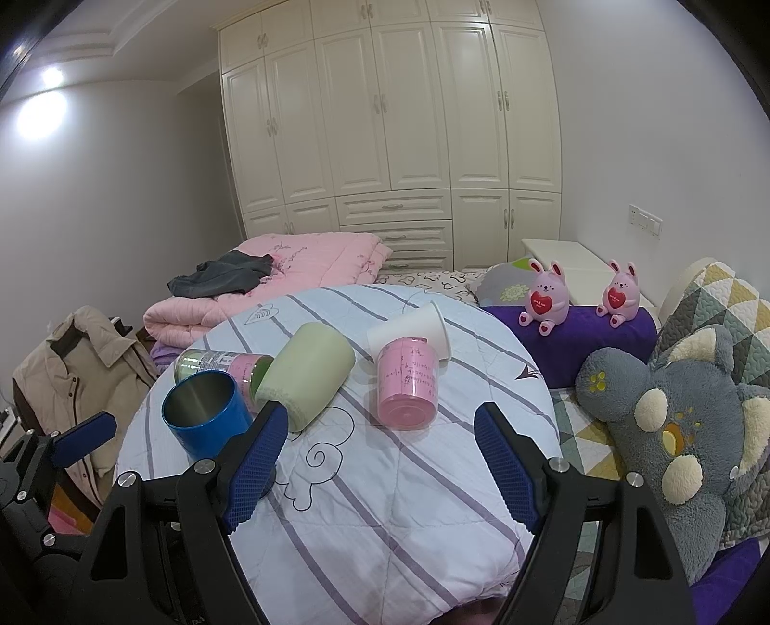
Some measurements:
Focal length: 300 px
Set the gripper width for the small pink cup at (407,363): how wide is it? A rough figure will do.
Around 5 centimeters across.
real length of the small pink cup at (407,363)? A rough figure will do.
About 9 centimeters, I think.
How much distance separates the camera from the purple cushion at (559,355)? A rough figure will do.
Approximately 64 centimeters.
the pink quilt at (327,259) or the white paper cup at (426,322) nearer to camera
That's the white paper cup.
